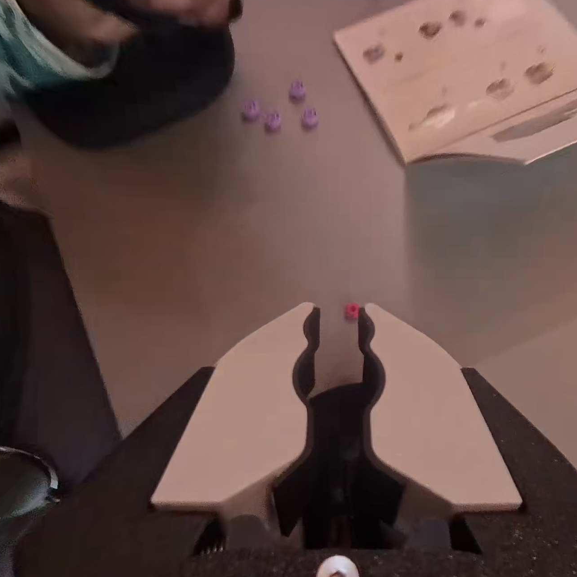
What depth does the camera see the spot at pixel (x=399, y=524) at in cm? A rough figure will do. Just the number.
7
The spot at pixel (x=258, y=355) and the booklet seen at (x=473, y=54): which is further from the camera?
booklet seen at (x=473, y=54)
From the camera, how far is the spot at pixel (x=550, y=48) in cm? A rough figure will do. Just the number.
20
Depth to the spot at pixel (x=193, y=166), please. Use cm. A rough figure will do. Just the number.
23
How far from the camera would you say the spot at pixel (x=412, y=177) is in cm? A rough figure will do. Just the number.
19
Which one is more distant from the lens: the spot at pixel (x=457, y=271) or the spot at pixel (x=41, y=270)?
spot at pixel (x=41, y=270)
